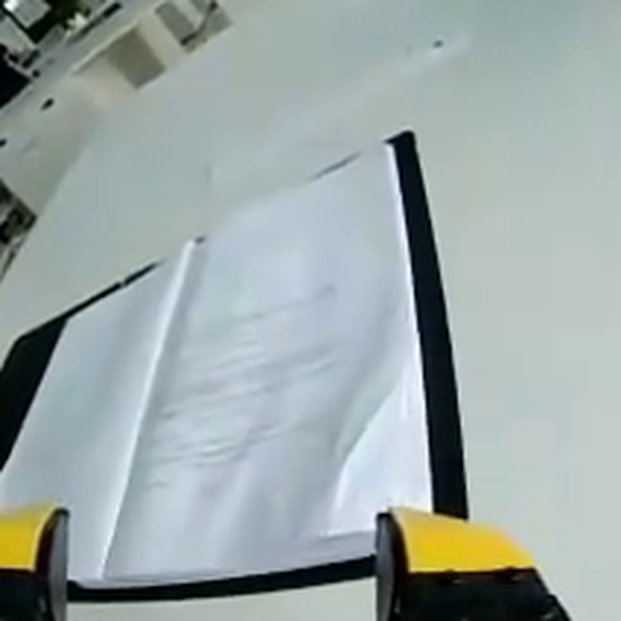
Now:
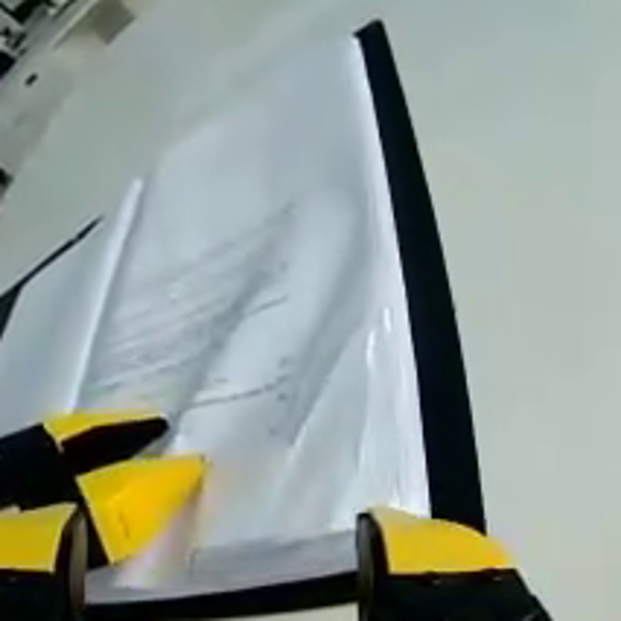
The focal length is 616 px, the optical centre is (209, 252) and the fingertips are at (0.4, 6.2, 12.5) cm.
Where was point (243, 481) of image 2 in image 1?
[288, 491]
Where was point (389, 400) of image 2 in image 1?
[410, 432]
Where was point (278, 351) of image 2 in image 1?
[318, 398]
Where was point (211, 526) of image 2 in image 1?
[242, 523]
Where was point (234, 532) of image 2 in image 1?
[263, 528]
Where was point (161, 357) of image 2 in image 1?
[216, 390]
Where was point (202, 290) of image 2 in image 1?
[252, 342]
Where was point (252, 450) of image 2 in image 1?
[290, 467]
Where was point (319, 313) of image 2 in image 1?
[354, 372]
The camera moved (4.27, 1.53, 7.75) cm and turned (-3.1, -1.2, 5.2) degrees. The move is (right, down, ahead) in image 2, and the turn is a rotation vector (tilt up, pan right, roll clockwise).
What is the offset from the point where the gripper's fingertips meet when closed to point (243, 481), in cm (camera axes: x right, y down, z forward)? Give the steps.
Same point in image 1: (288, 491)
Lens distortion: too large to triangulate
Depth by eye ≈ 19.1 cm
Right of the camera ≈ 1.1 cm
Down from the camera ≈ 7.5 cm
Offset = (right, down, depth) - fingertips = (1.1, 7.5, 19.1) - (0.4, 6.2, 12.5) = (0.7, 1.3, 6.6) cm
Between the fingers? no
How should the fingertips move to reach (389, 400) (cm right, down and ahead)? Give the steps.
Same point in image 1: (410, 432)
Lens distortion: too large to triangulate
Depth by eye ≈ 17.0 cm
Right of the camera ≈ 5.2 cm
Down from the camera ≈ 4.3 cm
Offset = (right, down, depth) - fingertips = (5.2, 4.3, 17.0) - (0.4, 6.2, 12.5) = (4.8, -1.9, 4.5) cm
Between the fingers? no
